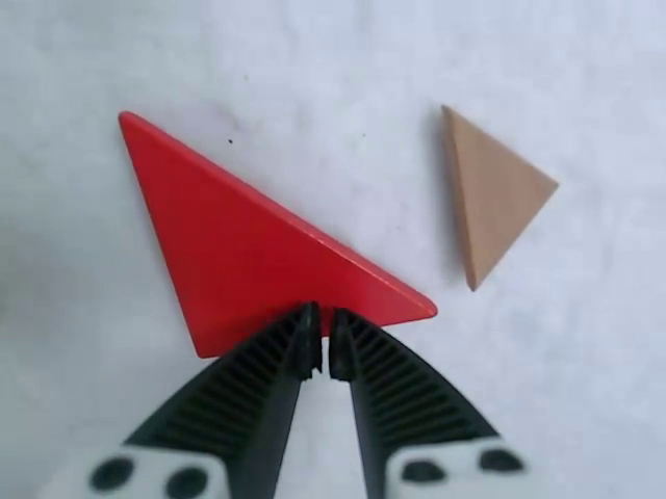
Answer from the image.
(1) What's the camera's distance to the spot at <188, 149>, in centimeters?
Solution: 11 centimeters.
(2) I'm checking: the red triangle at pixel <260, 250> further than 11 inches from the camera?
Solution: Nope.
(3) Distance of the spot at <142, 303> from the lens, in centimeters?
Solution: 13 centimeters.
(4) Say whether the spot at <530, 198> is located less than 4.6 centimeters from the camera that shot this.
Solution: Nope.
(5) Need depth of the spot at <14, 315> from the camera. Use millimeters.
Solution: 136 millimeters.
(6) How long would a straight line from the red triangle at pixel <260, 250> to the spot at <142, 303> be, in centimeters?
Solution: 4 centimeters.
